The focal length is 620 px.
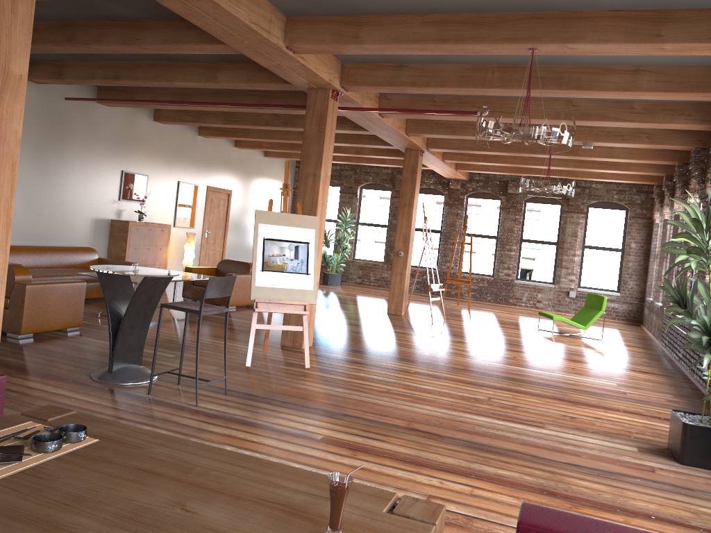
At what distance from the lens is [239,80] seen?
7.63 m

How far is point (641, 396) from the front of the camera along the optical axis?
6679 mm

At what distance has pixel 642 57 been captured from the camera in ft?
19.3

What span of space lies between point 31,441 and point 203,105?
7112 mm

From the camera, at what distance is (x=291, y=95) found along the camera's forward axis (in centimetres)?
901

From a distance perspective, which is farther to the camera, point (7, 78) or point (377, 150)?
point (377, 150)

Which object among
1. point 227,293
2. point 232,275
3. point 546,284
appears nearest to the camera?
point 227,293

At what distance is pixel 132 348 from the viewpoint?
525cm

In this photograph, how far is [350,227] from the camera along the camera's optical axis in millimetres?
16028

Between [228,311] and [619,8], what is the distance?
3.92m

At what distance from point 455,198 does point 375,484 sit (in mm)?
12854

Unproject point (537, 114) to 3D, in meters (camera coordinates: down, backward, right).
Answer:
(-0.95, -4.76, 1.41)

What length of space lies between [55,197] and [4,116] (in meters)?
7.01

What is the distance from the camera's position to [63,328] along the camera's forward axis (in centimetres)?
671

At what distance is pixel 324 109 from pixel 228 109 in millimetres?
2809

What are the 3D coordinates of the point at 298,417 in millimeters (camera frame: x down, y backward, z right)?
(1356, -4646, -427)

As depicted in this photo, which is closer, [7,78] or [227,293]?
[7,78]

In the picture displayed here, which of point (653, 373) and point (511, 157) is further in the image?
point (511, 157)

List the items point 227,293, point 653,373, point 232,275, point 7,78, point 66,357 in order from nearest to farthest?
1. point 7,78
2. point 227,293
3. point 66,357
4. point 653,373
5. point 232,275

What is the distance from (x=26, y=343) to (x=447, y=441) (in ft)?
14.0

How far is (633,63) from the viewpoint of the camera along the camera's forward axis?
6061mm

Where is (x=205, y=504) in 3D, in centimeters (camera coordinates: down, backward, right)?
(82, -189, -46)

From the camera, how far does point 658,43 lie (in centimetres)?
471
